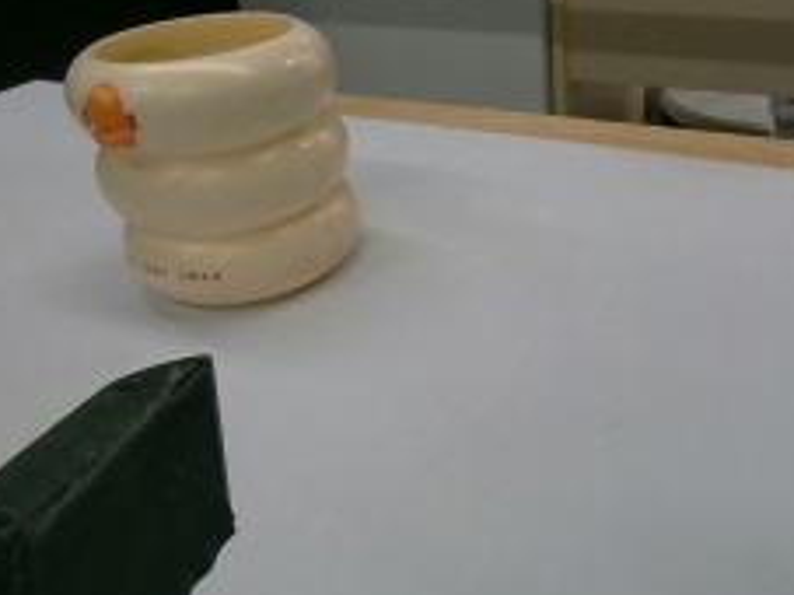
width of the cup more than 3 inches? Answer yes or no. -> yes
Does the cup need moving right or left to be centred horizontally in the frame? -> right
